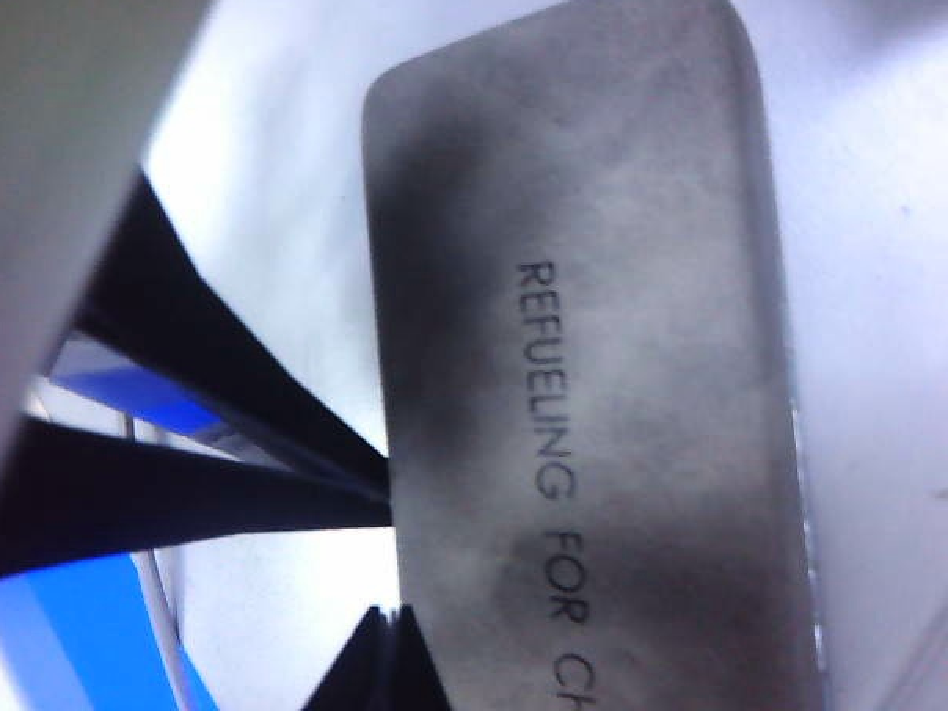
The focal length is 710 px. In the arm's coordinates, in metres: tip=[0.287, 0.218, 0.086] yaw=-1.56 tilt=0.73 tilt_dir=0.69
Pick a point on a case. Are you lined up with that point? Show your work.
Case: pixel (619, 317)
Spot straight below the gripper: (473, 561)
Gap right in the picture ≈ 0.023 m
Gap up in the picture ≈ 0.040 m
Picture right, in the arm's axes = (cos(yaw), sin(yaw)) = (cos(-1.56), sin(-1.56)) = (0.011, -1.000)
Picture up, in the arm's axes = (-sin(yaw), cos(yaw)) = (1.000, 0.011)
Move = gap right × picture right + gap up × picture up = 0.023 × (0.011, -1.000) + 0.040 × (1.000, 0.011) = (0.040, -0.023) m
Target = tip + move = (0.287, 0.218) + (0.040, -0.023) = (0.327, 0.195) m
Distance to move = √(0.040² + (-0.023)²) = 0.046 m
Lined up (within 0.02 m)? 0.046 ≥ 0.02, so no
